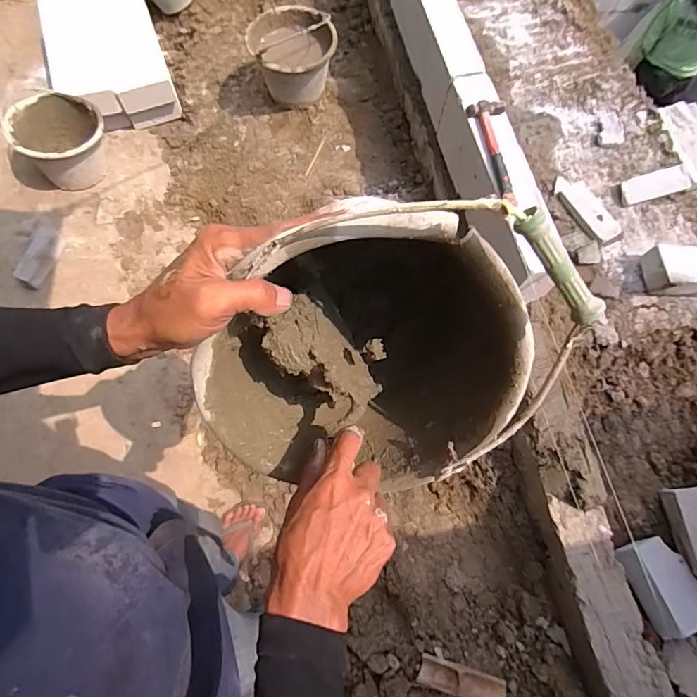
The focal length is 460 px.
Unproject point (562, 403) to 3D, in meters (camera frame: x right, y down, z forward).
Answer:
(0.473, 0.121, 1.033)

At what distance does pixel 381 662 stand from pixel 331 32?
5.571 feet

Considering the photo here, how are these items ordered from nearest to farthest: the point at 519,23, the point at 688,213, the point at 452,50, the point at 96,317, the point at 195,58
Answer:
the point at 96,317, the point at 452,50, the point at 688,213, the point at 519,23, the point at 195,58

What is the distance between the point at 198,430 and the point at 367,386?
1017 mm

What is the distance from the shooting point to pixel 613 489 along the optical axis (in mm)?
1174

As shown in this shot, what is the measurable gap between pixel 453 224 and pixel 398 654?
113.9 cm

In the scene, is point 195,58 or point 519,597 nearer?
point 519,597

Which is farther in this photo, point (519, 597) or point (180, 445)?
point (180, 445)

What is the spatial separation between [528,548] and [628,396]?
18.04 inches

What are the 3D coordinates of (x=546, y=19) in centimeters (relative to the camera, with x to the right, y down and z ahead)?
(61.1, -101.8, 142.6)

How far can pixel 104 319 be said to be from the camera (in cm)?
32.3

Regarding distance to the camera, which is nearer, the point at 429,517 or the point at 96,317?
the point at 96,317

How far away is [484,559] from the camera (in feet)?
3.646

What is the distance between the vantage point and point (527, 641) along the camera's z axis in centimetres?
101.5

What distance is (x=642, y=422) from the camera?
1.186 metres

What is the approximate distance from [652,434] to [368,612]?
842mm

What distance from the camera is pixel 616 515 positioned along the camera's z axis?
115.8 centimetres

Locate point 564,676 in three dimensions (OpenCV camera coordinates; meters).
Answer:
(0.440, 0.671, 0.960)

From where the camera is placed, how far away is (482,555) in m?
1.115

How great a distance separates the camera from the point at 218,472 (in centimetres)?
129.8

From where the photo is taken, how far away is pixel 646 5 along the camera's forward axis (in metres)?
2.128

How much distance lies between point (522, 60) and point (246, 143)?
88.7 cm

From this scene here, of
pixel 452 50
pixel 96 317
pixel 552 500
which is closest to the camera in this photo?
pixel 96 317
